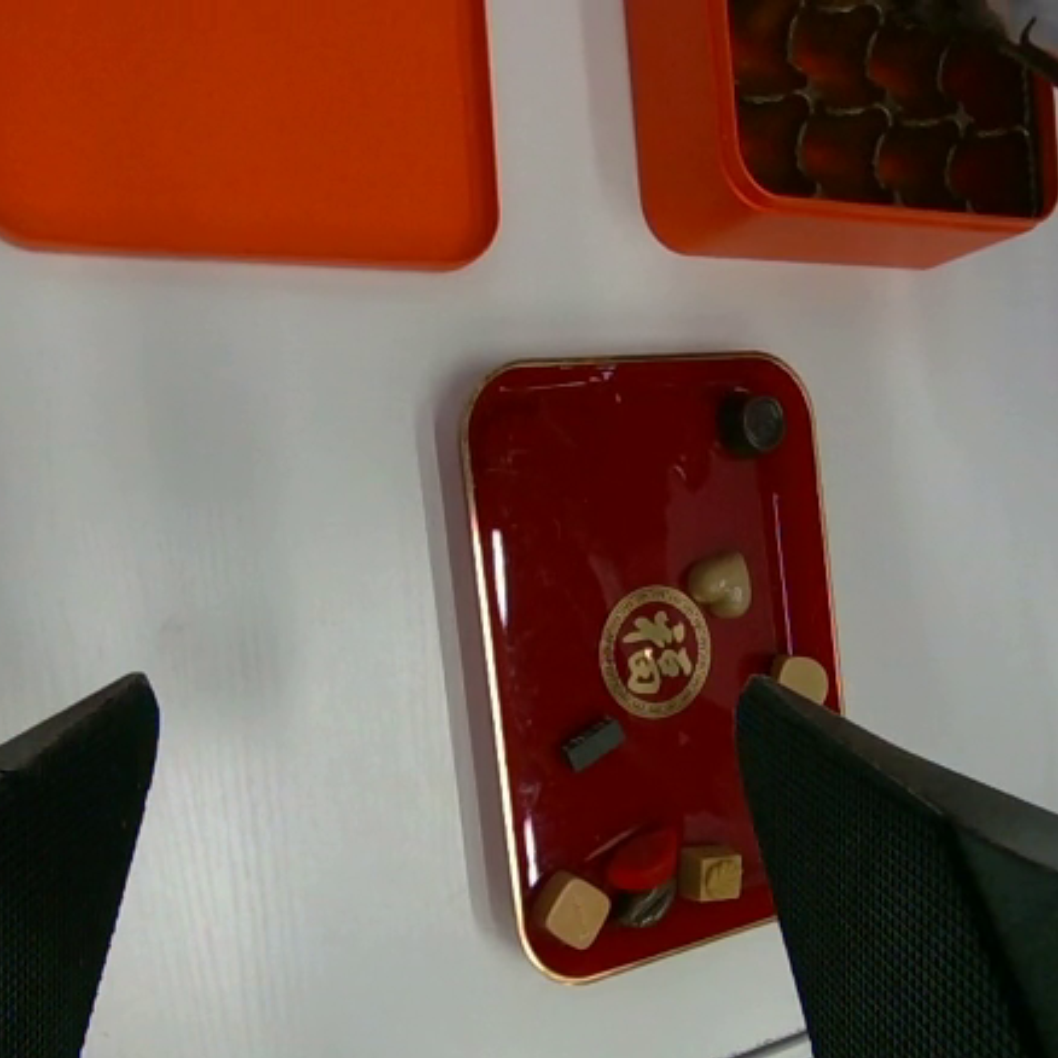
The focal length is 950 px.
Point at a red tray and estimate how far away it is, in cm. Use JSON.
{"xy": [600, 477], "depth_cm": 38.6}
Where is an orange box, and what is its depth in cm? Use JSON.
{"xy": [708, 206], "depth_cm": 37.0}
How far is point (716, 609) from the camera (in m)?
0.40
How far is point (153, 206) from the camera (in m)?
0.32
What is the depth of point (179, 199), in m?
0.33
